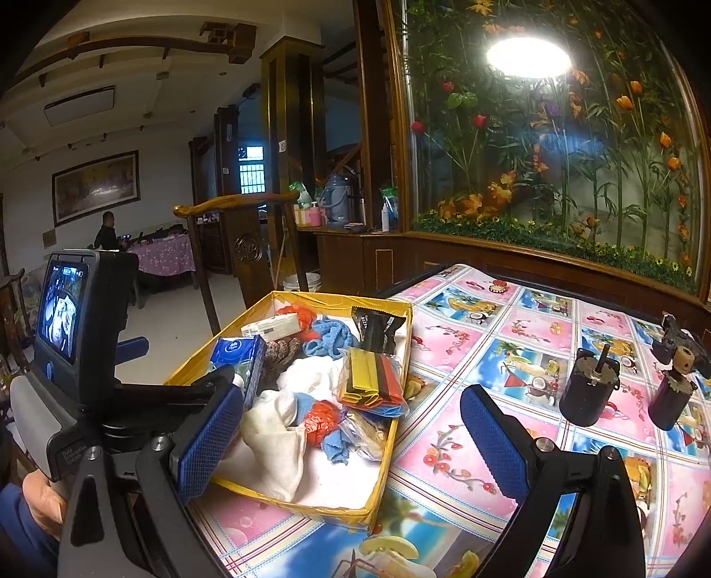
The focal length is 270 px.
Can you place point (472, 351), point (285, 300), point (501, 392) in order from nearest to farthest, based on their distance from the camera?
point (501, 392) < point (472, 351) < point (285, 300)

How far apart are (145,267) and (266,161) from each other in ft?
6.681

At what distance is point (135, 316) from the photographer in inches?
98.13

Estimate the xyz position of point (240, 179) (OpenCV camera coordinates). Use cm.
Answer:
(-155.9, -179.8, 331.6)

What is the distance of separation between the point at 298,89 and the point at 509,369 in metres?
2.536

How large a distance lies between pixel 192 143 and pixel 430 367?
531.3cm

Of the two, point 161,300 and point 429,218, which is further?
point 161,300

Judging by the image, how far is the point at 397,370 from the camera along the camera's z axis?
24.5 cm

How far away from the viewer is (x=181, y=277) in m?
3.366

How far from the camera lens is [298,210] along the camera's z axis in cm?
200.3

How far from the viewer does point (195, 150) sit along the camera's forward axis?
3.673 metres

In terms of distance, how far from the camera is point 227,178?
3185 mm

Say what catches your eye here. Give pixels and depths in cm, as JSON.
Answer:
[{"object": "white cloth", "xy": [276, 427], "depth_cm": 19.5}]

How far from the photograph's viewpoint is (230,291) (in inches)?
119.47

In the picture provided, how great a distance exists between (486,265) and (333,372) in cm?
125.2

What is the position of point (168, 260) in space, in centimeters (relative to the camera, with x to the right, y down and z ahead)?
(-232.9, -59.4, 289.1)

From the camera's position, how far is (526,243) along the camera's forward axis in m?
1.133

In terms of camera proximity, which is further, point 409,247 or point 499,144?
point 409,247
